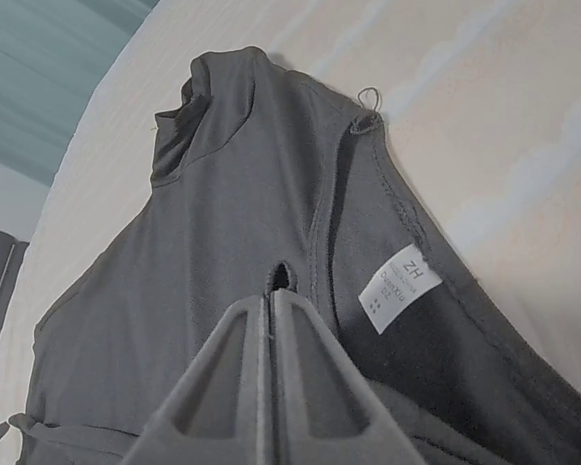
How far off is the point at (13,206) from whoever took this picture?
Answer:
about 2090 mm
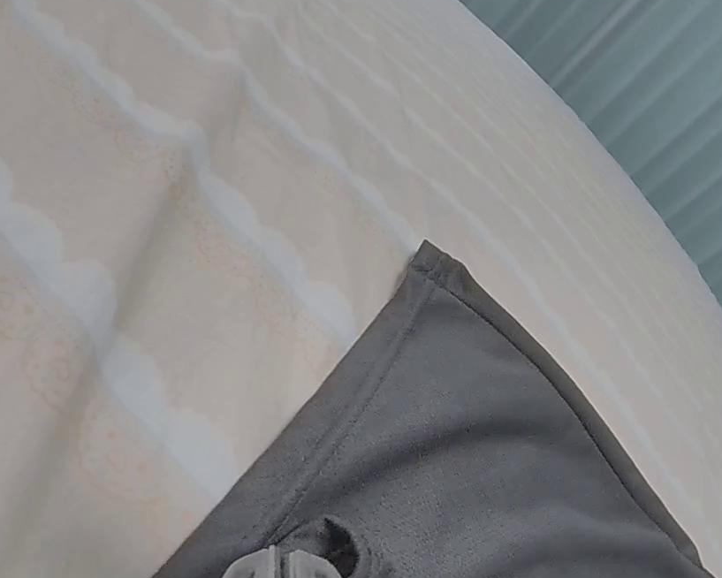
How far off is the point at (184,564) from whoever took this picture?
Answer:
about 93 mm
